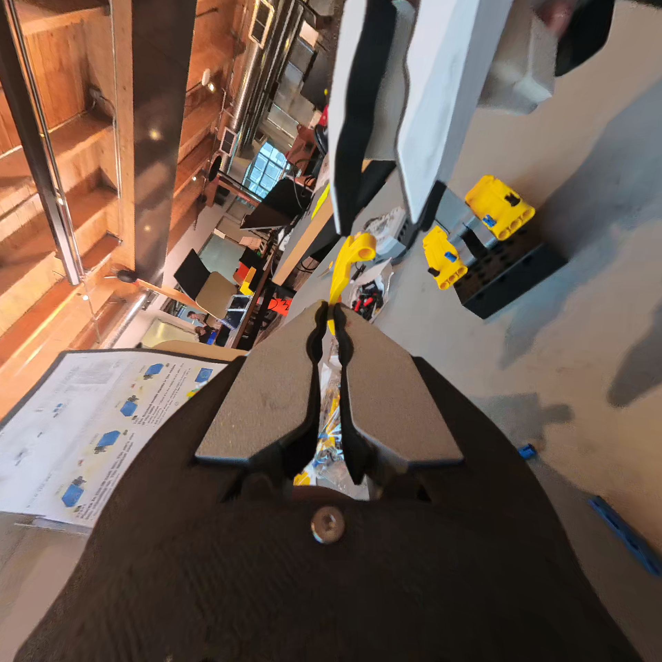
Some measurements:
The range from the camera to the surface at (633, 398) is 115 millimeters.
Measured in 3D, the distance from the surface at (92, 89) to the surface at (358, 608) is 5555 millimeters.
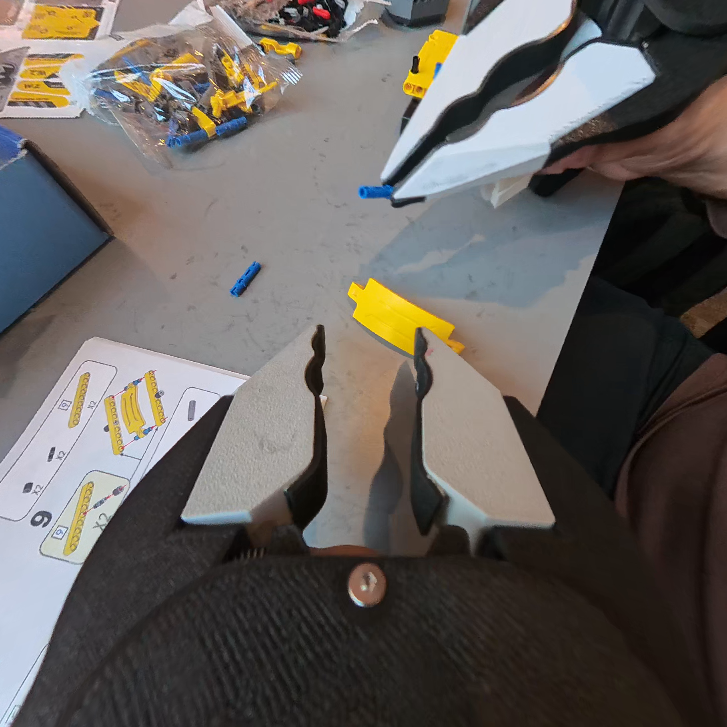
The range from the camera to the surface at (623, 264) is 646 millimeters.
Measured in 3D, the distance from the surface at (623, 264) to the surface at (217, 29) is 760 millimeters.
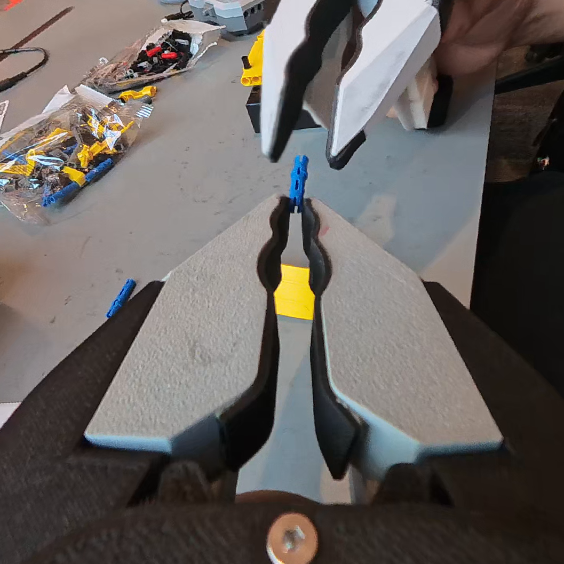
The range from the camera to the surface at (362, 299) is 91 millimeters.
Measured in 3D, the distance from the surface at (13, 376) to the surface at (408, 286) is 218 millimeters.
